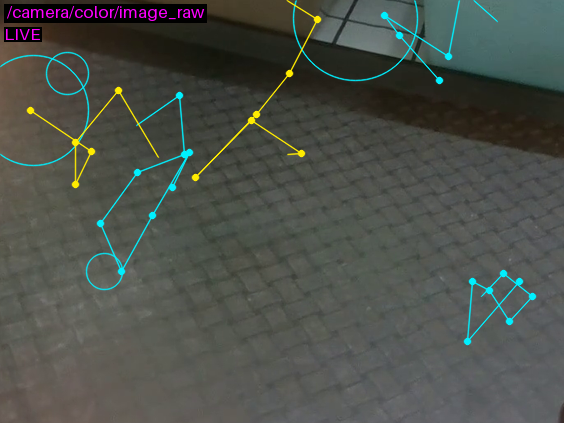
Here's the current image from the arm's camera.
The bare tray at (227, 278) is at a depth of 0.292 m.
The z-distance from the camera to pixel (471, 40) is 0.369 m.
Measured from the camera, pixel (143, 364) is 0.262 m away.
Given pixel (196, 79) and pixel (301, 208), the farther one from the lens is pixel (196, 79).
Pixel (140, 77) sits 0.396 m from the camera.
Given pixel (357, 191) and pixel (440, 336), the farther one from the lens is pixel (357, 191).
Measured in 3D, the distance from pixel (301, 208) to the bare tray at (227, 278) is 0.051 m.
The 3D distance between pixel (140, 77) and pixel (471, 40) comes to 0.168 m.
